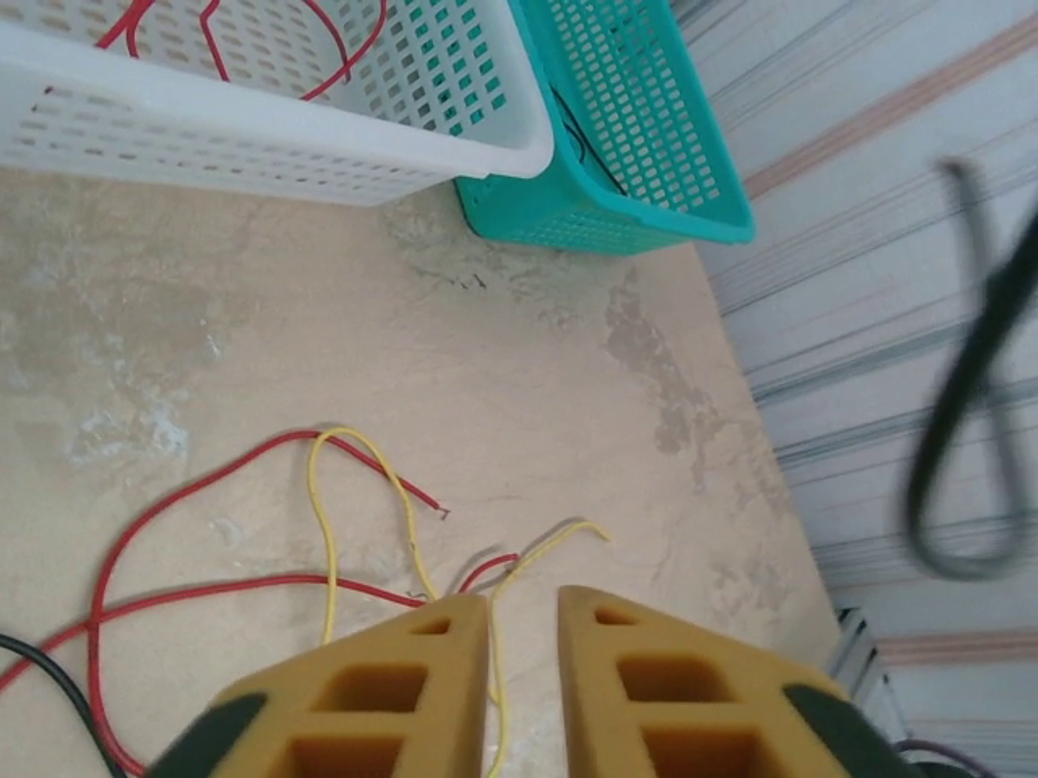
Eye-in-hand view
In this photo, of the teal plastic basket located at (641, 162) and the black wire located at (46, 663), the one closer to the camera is the black wire.
